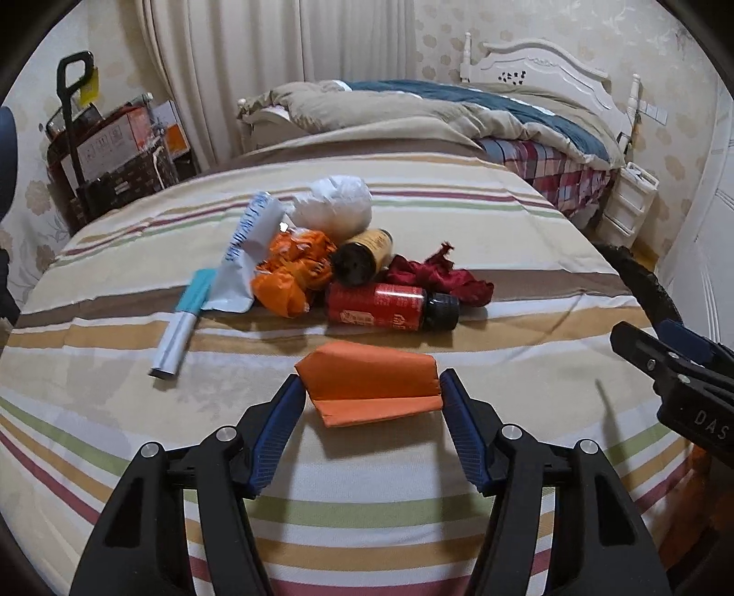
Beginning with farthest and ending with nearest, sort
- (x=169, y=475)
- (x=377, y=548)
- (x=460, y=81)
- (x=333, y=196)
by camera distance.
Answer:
(x=460, y=81), (x=333, y=196), (x=377, y=548), (x=169, y=475)

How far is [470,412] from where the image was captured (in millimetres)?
84

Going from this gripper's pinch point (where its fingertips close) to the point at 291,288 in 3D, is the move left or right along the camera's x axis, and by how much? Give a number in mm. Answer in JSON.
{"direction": "left", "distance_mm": 39}

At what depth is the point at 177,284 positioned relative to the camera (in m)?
0.188

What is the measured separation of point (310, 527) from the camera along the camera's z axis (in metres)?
0.090

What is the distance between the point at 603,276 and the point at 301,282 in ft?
0.811

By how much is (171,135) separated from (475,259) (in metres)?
1.762

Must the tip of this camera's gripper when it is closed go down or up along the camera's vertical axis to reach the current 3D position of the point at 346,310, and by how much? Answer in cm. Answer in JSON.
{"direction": "up", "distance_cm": 3.4}

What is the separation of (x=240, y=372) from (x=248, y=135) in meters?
1.701

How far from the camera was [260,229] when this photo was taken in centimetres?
17.8

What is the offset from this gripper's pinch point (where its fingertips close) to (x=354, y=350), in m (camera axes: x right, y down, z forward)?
(-0.005, -0.018, -0.019)

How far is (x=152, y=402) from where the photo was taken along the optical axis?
123 millimetres

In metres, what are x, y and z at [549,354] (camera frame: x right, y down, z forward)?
(0.108, 0.028, 0.142)

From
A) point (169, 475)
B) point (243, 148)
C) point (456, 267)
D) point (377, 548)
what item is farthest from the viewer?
point (243, 148)

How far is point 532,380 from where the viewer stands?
0.132 m

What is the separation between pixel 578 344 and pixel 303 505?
0.181m

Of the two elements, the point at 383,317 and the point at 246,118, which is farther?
the point at 246,118

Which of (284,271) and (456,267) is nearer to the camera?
(284,271)

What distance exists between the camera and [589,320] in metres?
0.155

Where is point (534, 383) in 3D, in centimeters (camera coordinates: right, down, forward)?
(9.1, 4.1, 13.1)

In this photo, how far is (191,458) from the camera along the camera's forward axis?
2.52 inches

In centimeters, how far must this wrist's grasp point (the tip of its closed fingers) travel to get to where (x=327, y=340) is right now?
3.6

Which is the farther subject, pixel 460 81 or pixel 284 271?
pixel 460 81

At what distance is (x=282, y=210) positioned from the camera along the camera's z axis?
0.193 m

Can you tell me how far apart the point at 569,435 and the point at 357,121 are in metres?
0.579

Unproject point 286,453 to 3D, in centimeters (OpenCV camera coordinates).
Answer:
(-3.8, 6.6, 11.2)

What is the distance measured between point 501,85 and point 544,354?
7.825 feet
